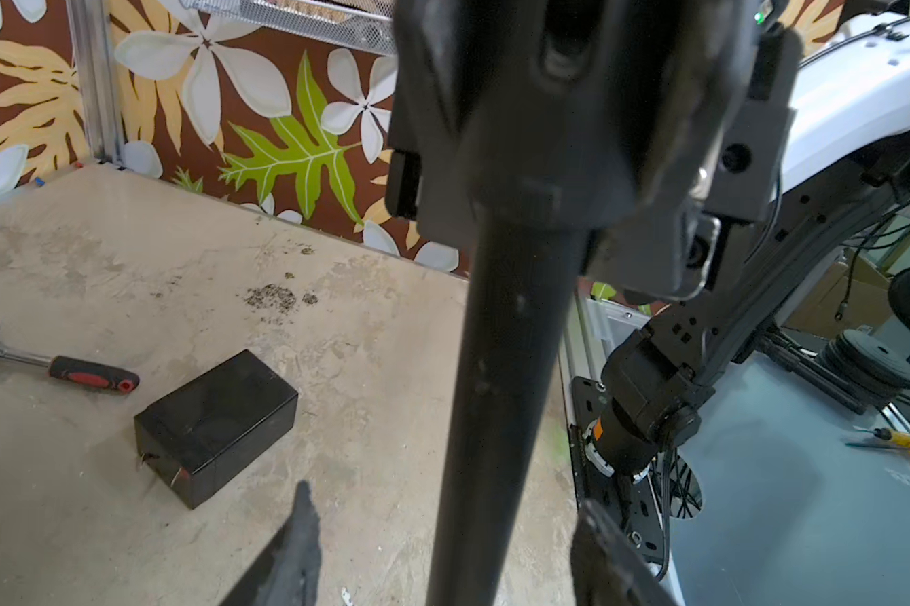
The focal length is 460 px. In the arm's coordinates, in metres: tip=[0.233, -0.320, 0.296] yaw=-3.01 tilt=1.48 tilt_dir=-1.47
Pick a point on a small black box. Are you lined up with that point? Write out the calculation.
Small black box: at (219, 421)
Where the gripper would land, going straight down: (453, 529)
Error right in the picture: about -0.129 m
Error up in the picture: about 0.192 m
Picture right, in the arm's axes = (cos(yaw), sin(yaw)) = (cos(-3.01), sin(-3.01)) = (-0.991, -0.131)
Picture up, in the arm's axes = (-sin(yaw), cos(yaw)) = (0.131, -0.991)
Move = error right * picture right + error up * picture up = -0.129 * (-0.991, -0.131) + 0.192 * (0.131, -0.991) = (0.153, -0.173) m
New position = tip + move = (0.233, -0.320) + (0.153, -0.173) = (0.386, -0.493) m
Length of the move = sqrt(0.153^2 + (-0.173)^2) = 0.231 m
Lined up (within 0.02 m)? 0.231 >= 0.02, so no
